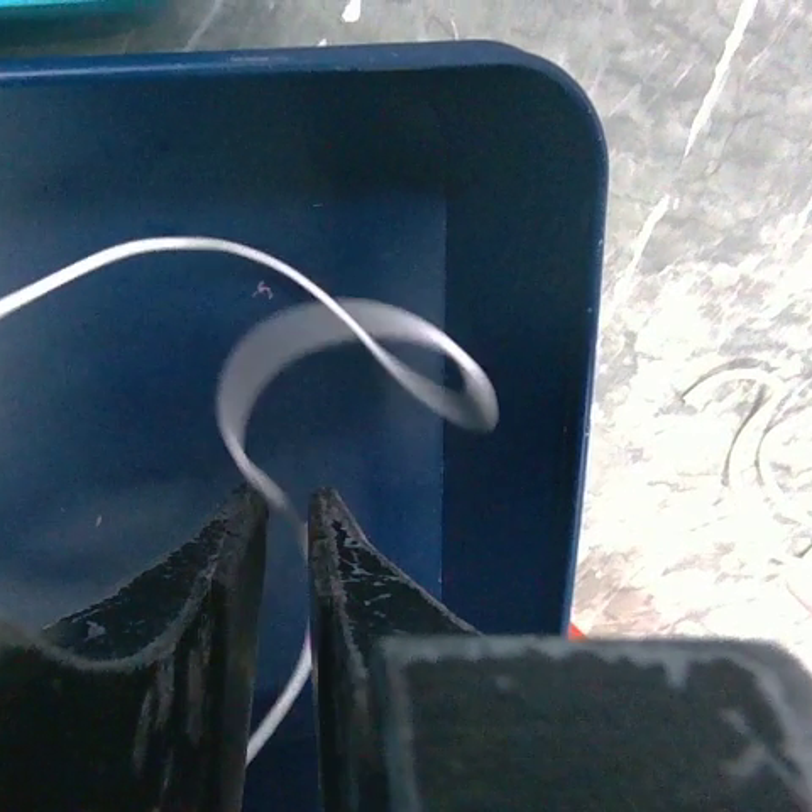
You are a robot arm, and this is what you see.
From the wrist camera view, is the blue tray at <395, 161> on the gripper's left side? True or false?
False
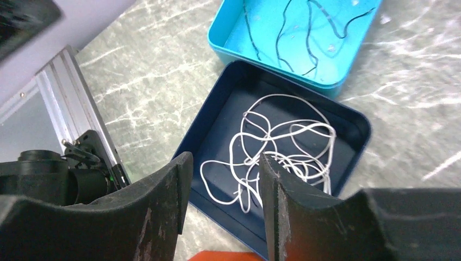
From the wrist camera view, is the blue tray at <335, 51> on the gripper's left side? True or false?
False
